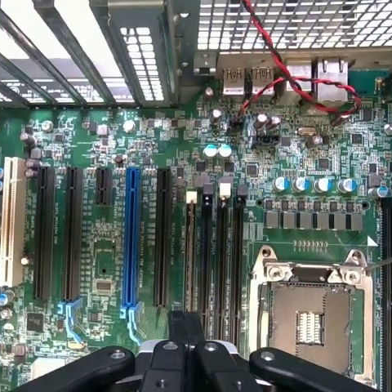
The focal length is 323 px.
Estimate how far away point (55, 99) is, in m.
0.217
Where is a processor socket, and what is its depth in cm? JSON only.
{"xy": [310, 314], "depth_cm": 20.6}
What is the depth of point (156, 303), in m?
0.206
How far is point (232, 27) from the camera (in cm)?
16.0
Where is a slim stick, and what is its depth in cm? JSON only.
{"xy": [191, 245], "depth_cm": 19.3}
